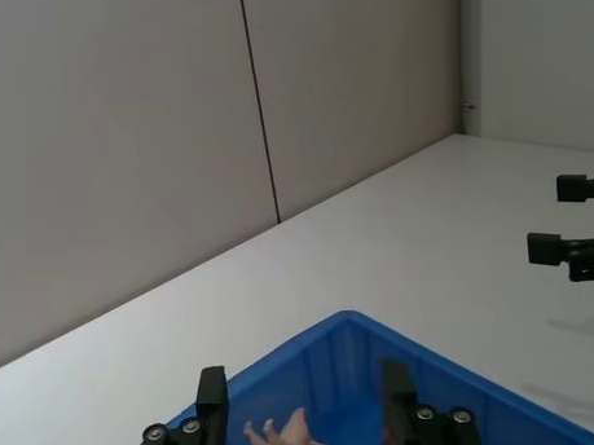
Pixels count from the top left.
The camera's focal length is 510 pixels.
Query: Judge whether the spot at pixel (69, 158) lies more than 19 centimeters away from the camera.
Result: yes
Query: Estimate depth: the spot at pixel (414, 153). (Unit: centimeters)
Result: 86 centimeters
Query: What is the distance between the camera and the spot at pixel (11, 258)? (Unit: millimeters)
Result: 456 millimeters
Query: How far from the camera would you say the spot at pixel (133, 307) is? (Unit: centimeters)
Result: 54 centimeters
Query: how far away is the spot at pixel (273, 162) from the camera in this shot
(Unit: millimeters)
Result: 652 millimeters
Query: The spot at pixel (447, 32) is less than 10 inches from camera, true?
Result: no
